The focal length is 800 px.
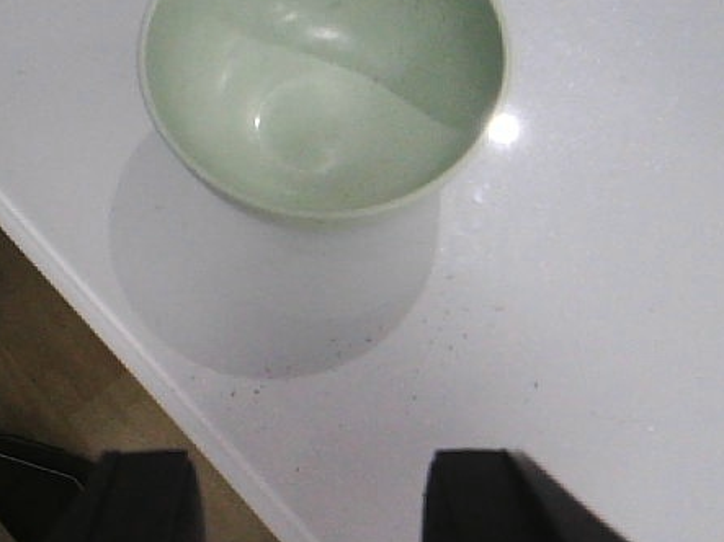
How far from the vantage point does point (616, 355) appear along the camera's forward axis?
324 mm

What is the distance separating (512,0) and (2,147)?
0.776 ft

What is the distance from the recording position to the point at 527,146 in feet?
1.159

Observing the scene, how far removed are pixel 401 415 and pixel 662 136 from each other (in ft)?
0.548

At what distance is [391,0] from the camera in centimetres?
33.1

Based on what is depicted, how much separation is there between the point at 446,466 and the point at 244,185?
223mm

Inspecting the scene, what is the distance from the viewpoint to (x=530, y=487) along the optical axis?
9.9cm

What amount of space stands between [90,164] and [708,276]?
0.258 metres

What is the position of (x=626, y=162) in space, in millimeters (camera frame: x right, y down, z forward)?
(111, -46, 354)

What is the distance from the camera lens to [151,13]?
0.282 metres

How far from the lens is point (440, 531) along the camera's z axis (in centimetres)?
10.2

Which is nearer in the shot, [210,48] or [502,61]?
[502,61]

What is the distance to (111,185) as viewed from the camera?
33.4 cm

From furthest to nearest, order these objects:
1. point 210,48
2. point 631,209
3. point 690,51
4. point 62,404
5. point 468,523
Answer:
point 62,404
point 690,51
point 631,209
point 210,48
point 468,523

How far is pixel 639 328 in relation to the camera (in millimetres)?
328

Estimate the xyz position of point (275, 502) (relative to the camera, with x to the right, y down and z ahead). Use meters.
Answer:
(-0.032, 0.086, 0.296)

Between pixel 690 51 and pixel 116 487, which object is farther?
pixel 690 51

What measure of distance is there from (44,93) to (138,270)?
0.311ft

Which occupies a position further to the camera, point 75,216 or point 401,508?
point 75,216

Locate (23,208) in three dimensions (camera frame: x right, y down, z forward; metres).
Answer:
(-0.142, -0.026, 0.329)

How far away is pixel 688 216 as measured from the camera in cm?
34.7

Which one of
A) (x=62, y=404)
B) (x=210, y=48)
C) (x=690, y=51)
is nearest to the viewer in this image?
(x=210, y=48)

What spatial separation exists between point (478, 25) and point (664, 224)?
0.115 m
